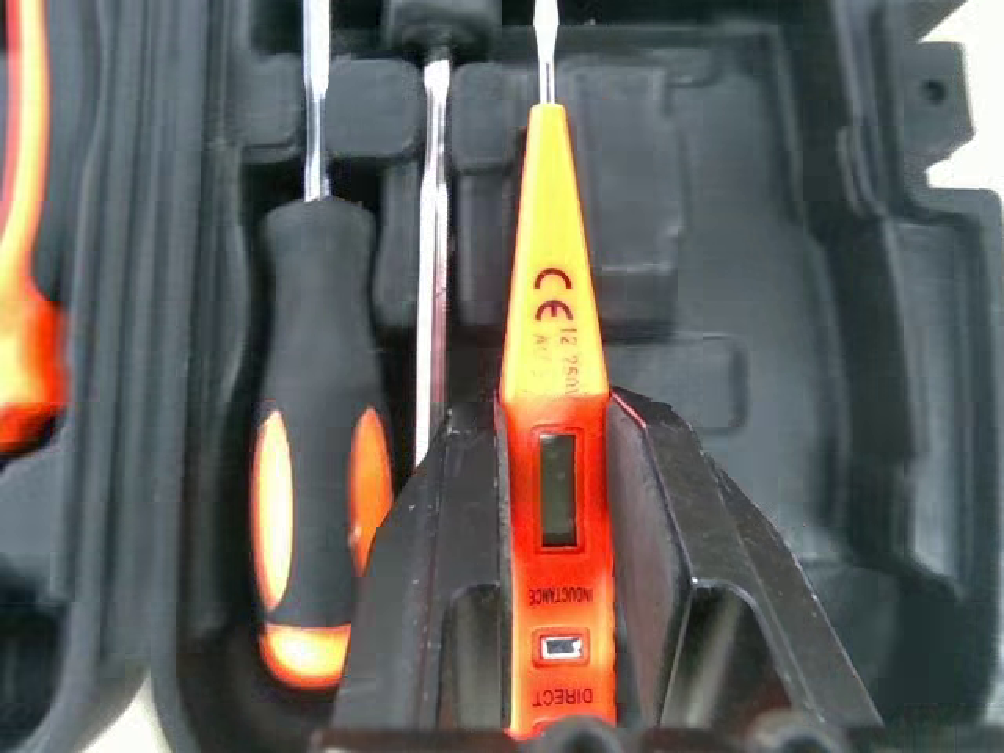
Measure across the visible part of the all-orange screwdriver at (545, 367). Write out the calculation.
True size ≈ 1.5 cm
Edge pixels: (503, 369), (605, 366)
Apparent size = √((605 - 503)² + (369 - 366)²) = 102 px
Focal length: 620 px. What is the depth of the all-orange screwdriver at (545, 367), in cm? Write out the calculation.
Depth = focal length · true size / apparent size = 620 · 1.5 / 102 = 9.1 cm
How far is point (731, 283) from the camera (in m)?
0.125
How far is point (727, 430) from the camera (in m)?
0.122
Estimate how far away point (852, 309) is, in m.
0.120
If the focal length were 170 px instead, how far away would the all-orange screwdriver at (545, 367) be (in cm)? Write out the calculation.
Depth = focal length · true size / apparent size = 170 · 1.5 / 102 = 2.5 cm
